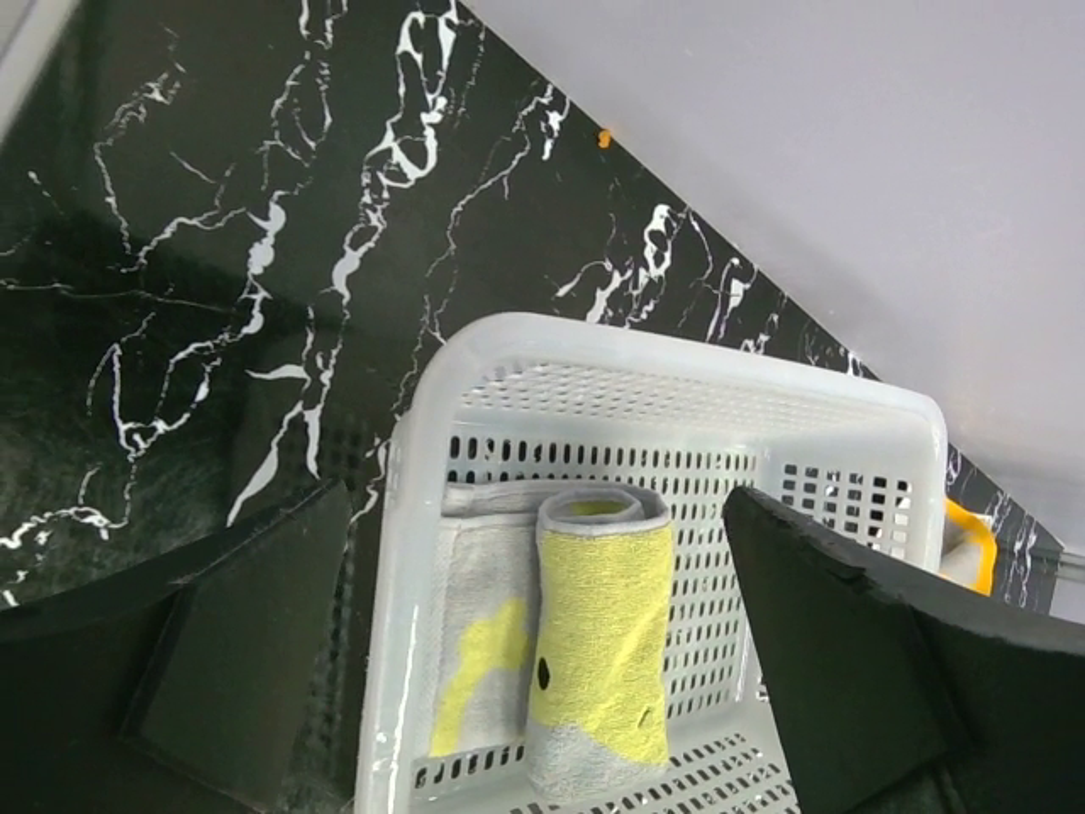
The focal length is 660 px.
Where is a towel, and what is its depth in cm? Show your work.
Pixel: (597, 713)
Endpoints: (538, 645), (663, 647)
Apparent size = sqrt((663 - 538)**2 + (647 - 645)**2) = 125 px
Real size ~ 6.0 cm
Depth = focal length * real size / apparent size = 660 * 6.0 / 125 = 31.7 cm
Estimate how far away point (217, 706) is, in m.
0.089
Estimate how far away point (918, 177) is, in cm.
30.6
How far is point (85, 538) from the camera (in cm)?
23.2
